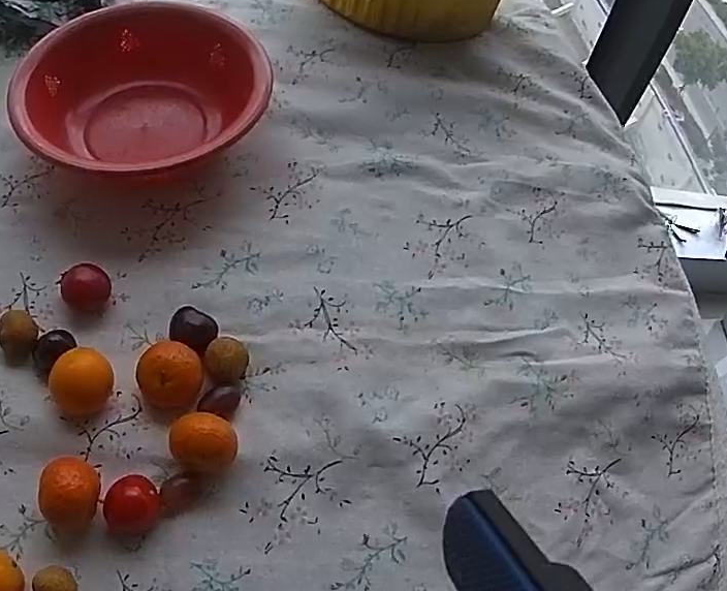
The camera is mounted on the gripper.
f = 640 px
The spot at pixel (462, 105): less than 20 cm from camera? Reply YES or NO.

NO.

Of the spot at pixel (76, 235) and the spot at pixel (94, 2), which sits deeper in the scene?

The spot at pixel (94, 2).

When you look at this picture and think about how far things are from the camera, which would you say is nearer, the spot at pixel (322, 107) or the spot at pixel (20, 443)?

The spot at pixel (20, 443).

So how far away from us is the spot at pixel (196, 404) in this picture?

36.6 cm.

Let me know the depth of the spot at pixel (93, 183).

43.7 cm.

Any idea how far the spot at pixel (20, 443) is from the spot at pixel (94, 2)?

42.0 cm.

